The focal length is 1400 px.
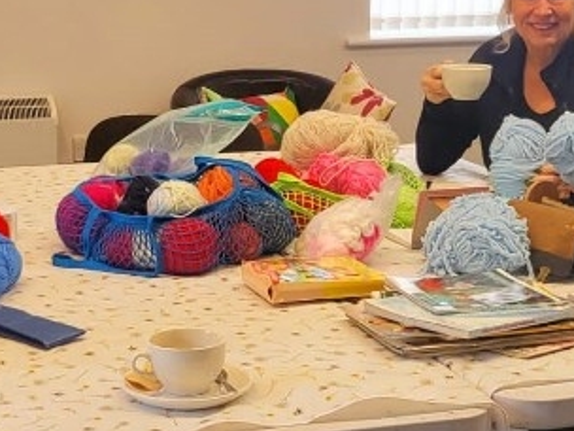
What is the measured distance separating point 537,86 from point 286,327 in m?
1.41

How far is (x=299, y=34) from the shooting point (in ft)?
15.5

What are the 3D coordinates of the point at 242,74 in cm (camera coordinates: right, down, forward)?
(-14, -46, 454)

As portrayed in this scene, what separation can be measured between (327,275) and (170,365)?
0.51 m

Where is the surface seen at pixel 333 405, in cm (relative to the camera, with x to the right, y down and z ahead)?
(5, 20, 149)

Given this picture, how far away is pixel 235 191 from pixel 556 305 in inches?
21.6

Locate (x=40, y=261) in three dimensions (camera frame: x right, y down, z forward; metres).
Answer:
(-0.38, 0.07, 2.12)

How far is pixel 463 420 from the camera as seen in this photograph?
1.48 meters

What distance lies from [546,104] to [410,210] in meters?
0.72

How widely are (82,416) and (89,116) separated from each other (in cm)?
310

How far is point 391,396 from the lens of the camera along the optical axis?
4.95ft

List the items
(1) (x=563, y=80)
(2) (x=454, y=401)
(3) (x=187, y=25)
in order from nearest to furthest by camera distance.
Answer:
(2) (x=454, y=401)
(1) (x=563, y=80)
(3) (x=187, y=25)

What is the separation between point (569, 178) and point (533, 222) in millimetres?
97

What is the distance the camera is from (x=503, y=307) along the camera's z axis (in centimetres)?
175

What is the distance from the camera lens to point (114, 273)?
6.73 ft

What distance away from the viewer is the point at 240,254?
6.86ft

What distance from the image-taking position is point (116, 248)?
2.05 m

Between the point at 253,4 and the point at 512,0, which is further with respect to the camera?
the point at 253,4

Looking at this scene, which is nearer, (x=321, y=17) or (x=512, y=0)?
(x=512, y=0)

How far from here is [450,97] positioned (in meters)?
2.71

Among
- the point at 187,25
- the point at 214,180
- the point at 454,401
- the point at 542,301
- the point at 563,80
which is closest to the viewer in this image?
the point at 454,401

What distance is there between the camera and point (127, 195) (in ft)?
6.98

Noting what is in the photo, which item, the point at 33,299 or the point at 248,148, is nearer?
the point at 33,299
